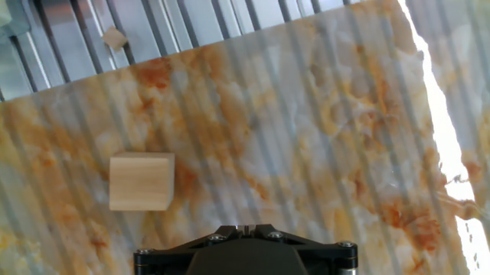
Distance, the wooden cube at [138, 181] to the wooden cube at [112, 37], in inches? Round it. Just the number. 7
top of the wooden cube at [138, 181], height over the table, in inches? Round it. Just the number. 2
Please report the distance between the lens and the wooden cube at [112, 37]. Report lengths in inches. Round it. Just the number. 16
